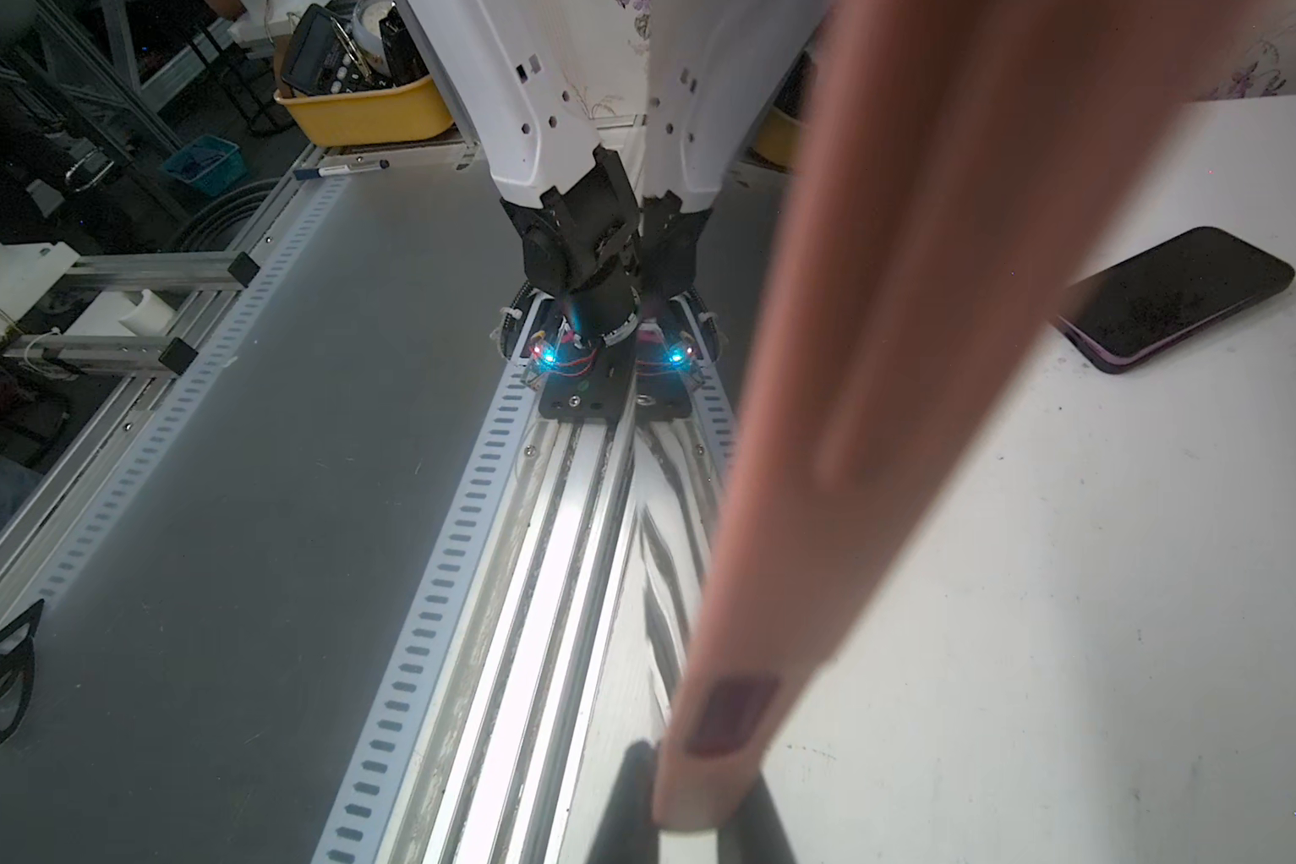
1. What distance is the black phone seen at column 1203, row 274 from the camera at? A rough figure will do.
0.39 meters
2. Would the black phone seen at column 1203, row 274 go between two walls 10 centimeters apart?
Yep
